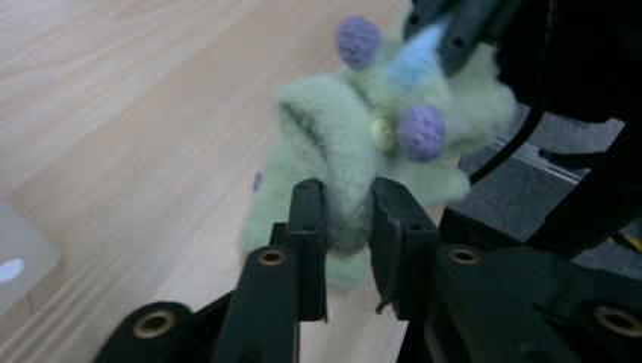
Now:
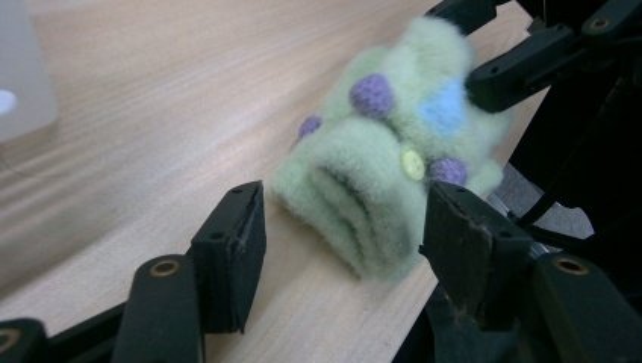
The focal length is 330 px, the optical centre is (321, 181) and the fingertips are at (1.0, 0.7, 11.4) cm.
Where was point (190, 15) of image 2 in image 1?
[140, 127]
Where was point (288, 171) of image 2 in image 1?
[247, 230]
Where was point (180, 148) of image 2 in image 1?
[163, 242]
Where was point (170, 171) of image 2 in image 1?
[160, 264]
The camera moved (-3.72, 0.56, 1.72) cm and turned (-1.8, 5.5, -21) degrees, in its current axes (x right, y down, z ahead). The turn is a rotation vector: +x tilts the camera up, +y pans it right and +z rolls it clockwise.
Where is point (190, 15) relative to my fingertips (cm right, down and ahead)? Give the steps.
Same point in image 1: (140, 127)
Lens distortion: small
Without the rotation = (140, 127) rotated by (1.8, -5.5, 21) degrees = (131, 42)
Disparity in x = 131 - 190 = -59 px
Pixels from centre = 131 - 321 = -190 px
Depth = (focal length * move right - pixels from centre * move ahead) / disparity = (330 * (-3.72) - (-190) * 1.72) / (-59) = (-1227.6 - (-326.8)) / (-59) = -900.8 / (-59) = 15.3 cm
Right of the camera = (x - centre x) * depth / focal length = (190 - 321) * 15.3 / 330 = -6.1 cm
Down from the camera = (y - centre y) * depth / focal length = (15 - 181) * 15.3 / 330 = -7.7 cm
From the fingertips = (right, down, depth) - fingertips = (-6.1, -7.7, 15.3) - (1.0, 0.7, 11.4) = (-7.1, -8.4, 3.9) cm
Between the fingers? no
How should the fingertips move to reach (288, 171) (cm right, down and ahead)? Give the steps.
Same point in image 1: (247, 230)
Lens distortion: small
Without the rotation = (247, 230) rotated by (1.8, -5.5, 21) degrees = (203, 185)
Disparity in x = 203 - 288 = -85 px
Pixels from centre = 203 - 321 = -118 px
Depth = (focal length * move right - pixels from centre * move ahead) / disparity = (330 * (-3.72) - (-118) * 1.72) / (-85) = (-1227.6 - (-202.96)) / (-85) = -1024.64 / (-85) = 12.1 cm
Right of the camera = (x - centre x) * depth / focal length = (288 - 321) * 12.1 / 330 = -1.2 cm
Down from the camera = (y - centre y) * depth / focal length = (171 - 181) * 12.1 / 330 = -0.4 cm
From the fingertips = (right, down, depth) - fingertips = (-1.2, -0.4, 12.1) - (1.0, 0.7, 11.4) = (-2.2, -1.1, 0.7) cm
Between the fingers? maybe
